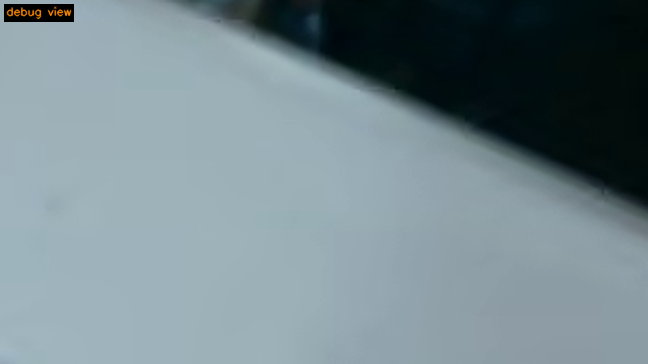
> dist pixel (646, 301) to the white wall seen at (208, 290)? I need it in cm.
36.9
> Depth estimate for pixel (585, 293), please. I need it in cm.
64.4
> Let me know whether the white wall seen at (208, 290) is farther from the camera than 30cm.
yes
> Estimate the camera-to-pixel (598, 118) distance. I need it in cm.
68.4
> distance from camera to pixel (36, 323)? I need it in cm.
60.3
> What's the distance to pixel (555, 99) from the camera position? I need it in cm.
68.0
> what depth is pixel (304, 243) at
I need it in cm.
61.8
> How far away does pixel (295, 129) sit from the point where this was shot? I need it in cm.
61.3
